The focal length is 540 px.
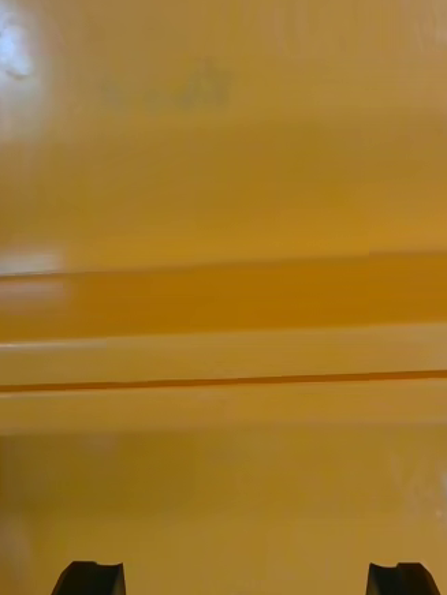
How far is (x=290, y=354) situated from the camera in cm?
15.4

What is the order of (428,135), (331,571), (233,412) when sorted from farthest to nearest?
(331,571)
(428,135)
(233,412)

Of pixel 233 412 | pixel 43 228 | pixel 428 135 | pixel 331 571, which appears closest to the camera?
pixel 233 412

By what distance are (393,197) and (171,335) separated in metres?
0.101

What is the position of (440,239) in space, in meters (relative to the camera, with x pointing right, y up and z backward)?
(0.083, 0.022, -0.202)

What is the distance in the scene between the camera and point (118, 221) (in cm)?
21.6

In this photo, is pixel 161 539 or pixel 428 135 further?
pixel 161 539

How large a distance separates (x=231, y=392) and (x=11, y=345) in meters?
0.068

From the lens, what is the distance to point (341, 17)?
0.184 m

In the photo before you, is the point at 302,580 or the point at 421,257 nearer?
the point at 421,257

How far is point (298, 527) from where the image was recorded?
0.810 ft

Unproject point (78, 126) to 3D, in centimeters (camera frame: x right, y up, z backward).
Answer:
(-5.4, 6.4, -20.7)

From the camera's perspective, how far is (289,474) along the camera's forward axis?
0.240 metres

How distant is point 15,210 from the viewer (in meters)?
0.220

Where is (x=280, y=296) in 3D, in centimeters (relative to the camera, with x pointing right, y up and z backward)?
(1.9, 0.0, -18.0)

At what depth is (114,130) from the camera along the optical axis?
8.08 inches

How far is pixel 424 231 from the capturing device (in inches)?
7.95

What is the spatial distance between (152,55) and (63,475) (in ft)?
0.614

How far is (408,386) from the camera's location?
5.93 inches

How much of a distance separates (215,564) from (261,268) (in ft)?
0.495

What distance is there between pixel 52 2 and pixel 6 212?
7.9 centimetres

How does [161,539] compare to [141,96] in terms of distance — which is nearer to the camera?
[141,96]

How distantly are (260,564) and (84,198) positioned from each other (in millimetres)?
188
